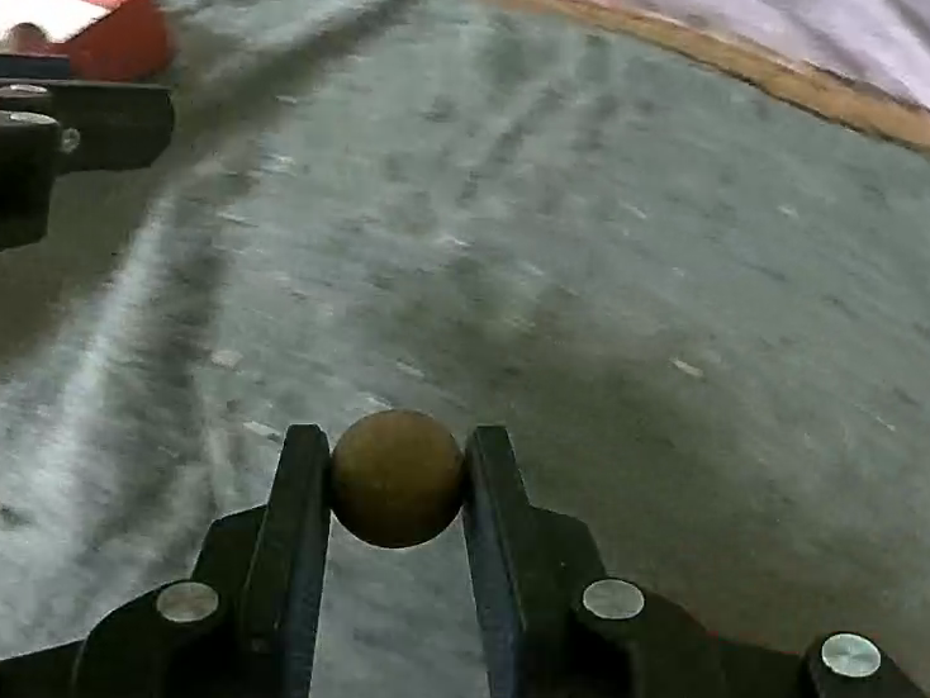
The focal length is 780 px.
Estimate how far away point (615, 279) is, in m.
0.190
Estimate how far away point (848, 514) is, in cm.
14.0
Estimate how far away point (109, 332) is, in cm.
19.7
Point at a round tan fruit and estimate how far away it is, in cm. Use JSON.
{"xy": [395, 495], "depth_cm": 10.7}
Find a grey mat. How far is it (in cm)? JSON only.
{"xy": [626, 265], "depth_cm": 19.2}
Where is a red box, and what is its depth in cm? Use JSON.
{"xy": [108, 19], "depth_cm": 24.9}
